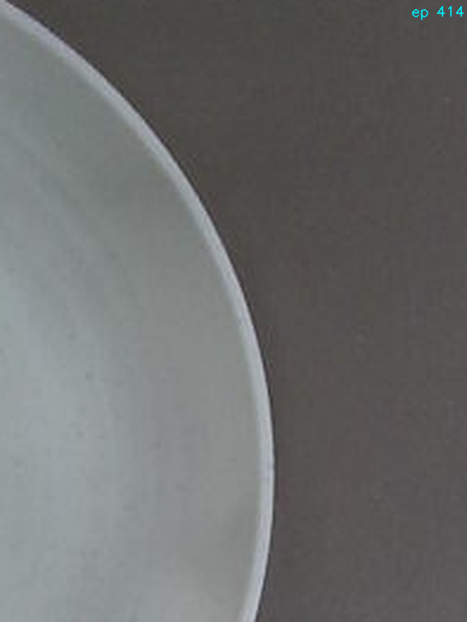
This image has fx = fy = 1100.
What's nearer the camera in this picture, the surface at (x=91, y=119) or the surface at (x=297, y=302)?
The surface at (x=91, y=119).
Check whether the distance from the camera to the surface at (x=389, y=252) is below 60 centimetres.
Yes.
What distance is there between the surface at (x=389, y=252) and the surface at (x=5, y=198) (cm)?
Roughly 8.9 centimetres.
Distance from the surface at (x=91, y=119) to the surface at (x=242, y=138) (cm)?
Roughly 4.6 centimetres.
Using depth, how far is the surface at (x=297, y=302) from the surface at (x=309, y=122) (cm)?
Roughly 4.1 centimetres.
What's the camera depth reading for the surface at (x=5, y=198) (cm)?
Roughly 21.8 centimetres.
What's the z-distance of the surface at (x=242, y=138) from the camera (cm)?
Roughly 24.9 centimetres.
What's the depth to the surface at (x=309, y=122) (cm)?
Roughly 25.5 centimetres.
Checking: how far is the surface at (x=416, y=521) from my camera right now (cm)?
Roughly 24.4 centimetres.
